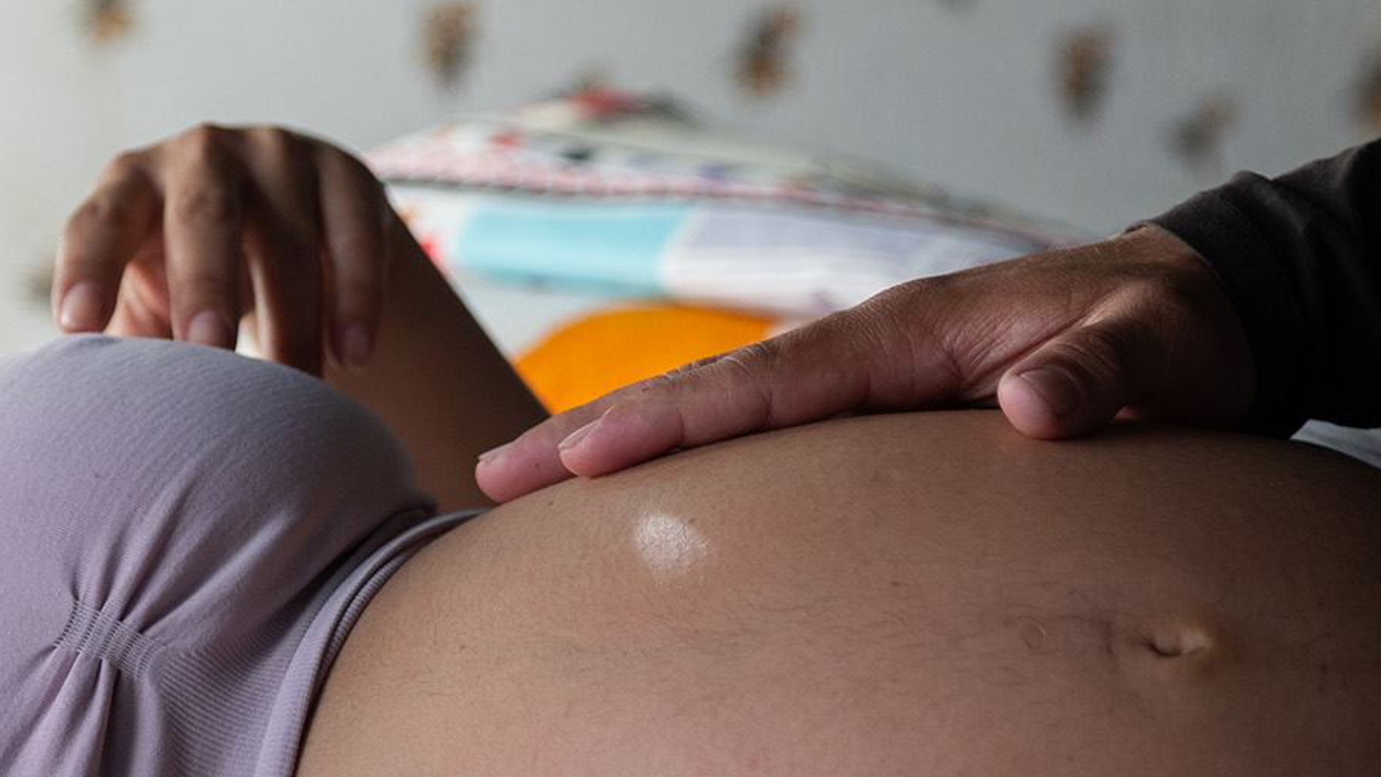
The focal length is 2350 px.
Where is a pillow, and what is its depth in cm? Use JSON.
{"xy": [679, 208], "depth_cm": 75.1}
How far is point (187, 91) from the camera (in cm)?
111.7
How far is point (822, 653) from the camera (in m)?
0.382
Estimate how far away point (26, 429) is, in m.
0.421
